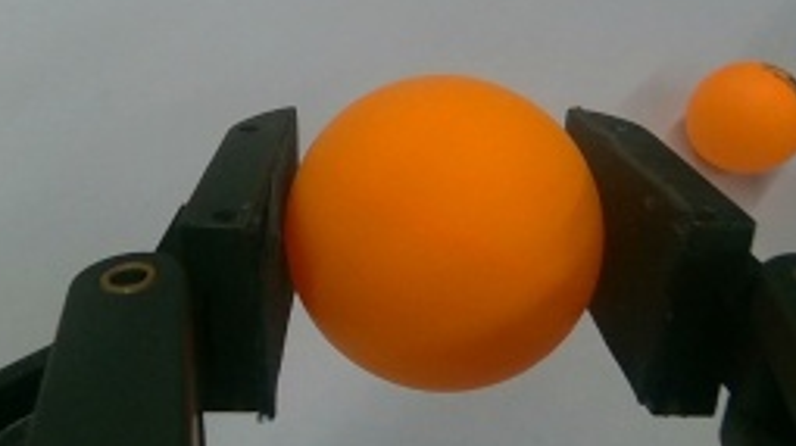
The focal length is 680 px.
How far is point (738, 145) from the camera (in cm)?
23.2
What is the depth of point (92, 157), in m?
0.218
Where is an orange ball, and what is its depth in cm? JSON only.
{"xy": [441, 223], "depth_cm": 8.0}
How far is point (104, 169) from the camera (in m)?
0.217
